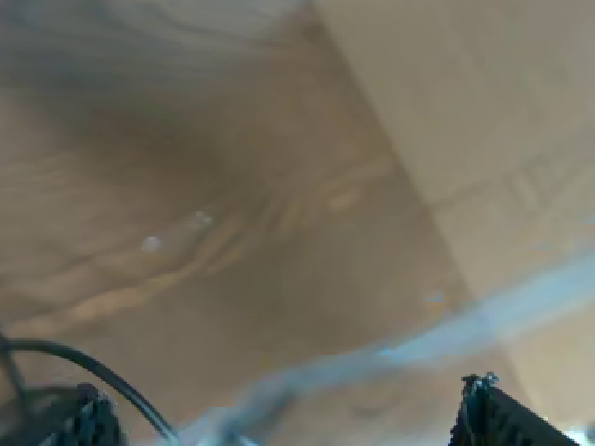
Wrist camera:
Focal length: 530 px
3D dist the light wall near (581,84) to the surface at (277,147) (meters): 0.41
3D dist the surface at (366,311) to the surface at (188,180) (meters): 0.26
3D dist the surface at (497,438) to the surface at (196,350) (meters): 0.36
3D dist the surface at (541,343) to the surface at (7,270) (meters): 0.76
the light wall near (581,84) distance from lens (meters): 0.70
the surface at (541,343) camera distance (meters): 0.82
